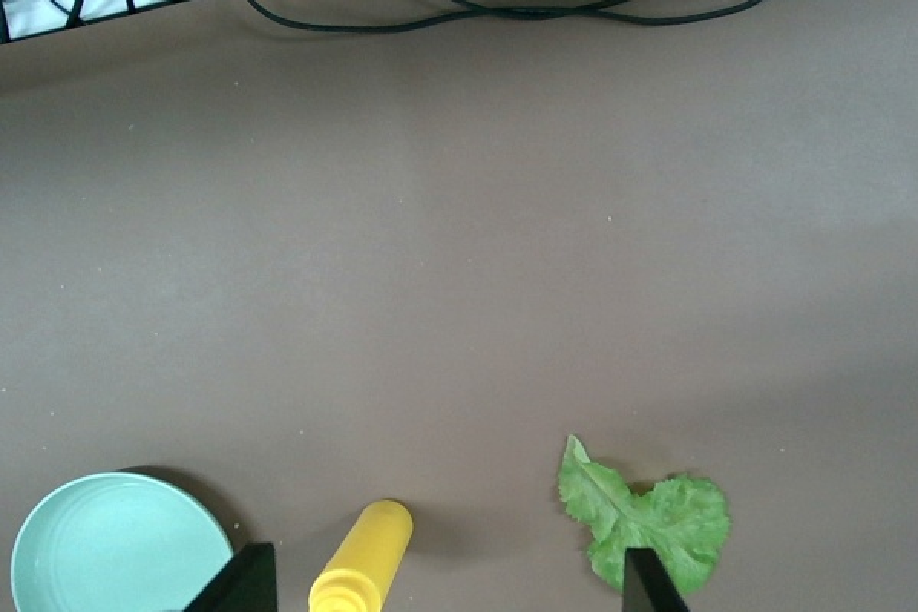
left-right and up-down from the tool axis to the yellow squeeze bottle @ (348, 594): 8.0 cm to the left, then 12.3 cm down
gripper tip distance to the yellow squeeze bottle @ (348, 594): 24.9 cm
